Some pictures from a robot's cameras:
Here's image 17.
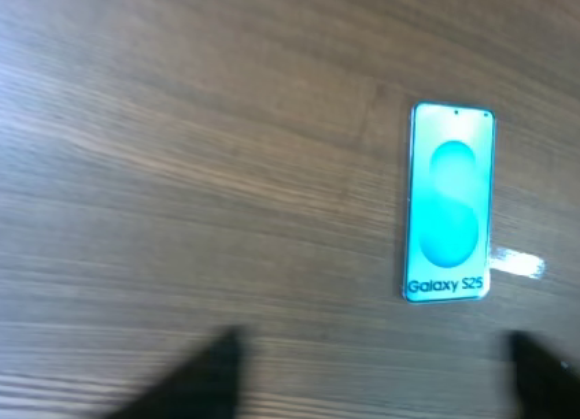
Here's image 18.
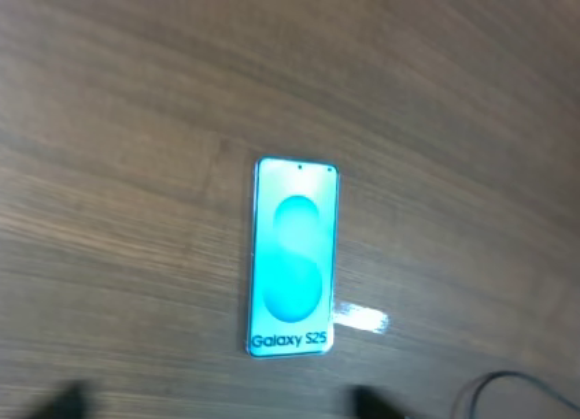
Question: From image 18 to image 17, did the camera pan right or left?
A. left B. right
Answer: A

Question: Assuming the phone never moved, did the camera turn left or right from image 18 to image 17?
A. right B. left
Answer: B

